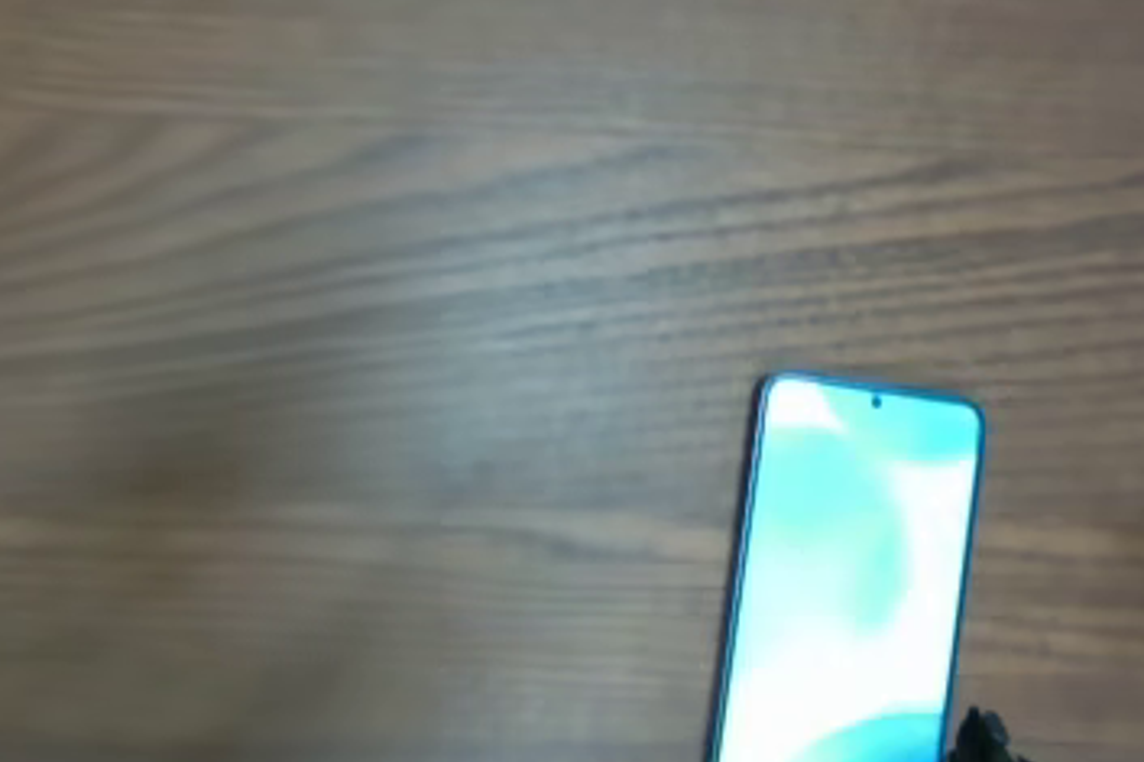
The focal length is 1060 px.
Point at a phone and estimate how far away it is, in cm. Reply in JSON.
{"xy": [863, 484], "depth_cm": 33.8}
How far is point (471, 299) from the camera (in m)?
0.336
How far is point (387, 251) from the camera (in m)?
0.334
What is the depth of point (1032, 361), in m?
0.352
